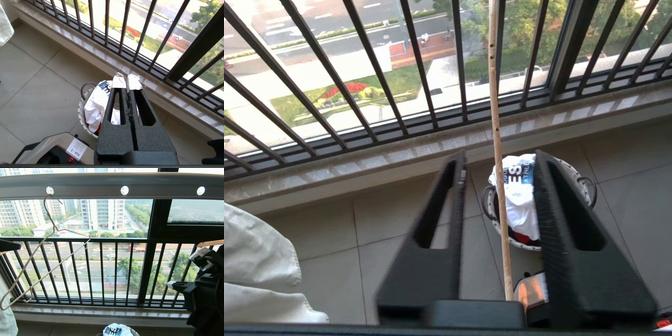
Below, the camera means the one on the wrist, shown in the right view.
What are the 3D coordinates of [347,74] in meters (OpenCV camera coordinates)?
(-0.326, -0.307, 1.019)

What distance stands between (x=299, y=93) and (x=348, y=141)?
1.074 ft

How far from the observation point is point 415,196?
149.6 centimetres

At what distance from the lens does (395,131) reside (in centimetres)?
132.0

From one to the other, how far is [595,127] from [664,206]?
52.8 centimetres

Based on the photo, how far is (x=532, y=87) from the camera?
127.1 centimetres

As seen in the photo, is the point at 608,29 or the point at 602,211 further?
the point at 602,211

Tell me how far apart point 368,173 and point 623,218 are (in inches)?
48.25

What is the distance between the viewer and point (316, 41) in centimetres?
87.8

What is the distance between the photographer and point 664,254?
1.326 metres

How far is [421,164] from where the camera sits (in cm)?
143.6

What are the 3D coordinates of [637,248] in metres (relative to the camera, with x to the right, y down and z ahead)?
(0.894, 0.381, 1.348)

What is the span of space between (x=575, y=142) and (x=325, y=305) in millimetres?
1403

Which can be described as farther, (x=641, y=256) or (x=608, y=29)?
(x=641, y=256)

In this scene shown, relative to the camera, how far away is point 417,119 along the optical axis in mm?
1305

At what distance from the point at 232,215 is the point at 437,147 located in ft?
2.557

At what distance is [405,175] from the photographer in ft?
4.846

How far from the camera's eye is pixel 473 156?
143.1 centimetres

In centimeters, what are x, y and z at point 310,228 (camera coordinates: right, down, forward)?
(-63.7, 28.4, 145.6)

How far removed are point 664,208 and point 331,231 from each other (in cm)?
161.9
